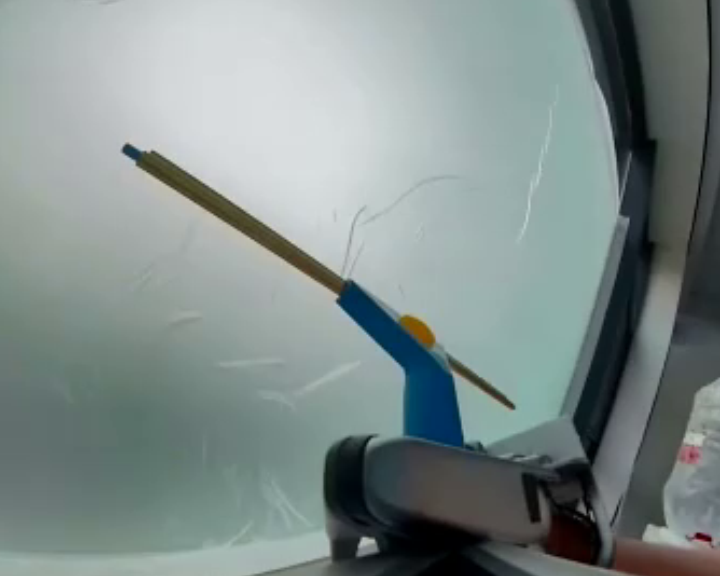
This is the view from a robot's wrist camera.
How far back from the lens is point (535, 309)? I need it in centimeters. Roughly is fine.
Estimated at 67 cm.

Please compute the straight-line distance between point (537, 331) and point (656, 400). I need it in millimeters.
They're about 1527 mm apart.

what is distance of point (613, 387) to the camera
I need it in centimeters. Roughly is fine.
About 152 cm from the camera.

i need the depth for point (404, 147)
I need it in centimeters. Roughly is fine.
I'd say 37 cm.

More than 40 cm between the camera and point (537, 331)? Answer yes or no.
yes

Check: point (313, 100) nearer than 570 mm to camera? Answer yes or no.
yes

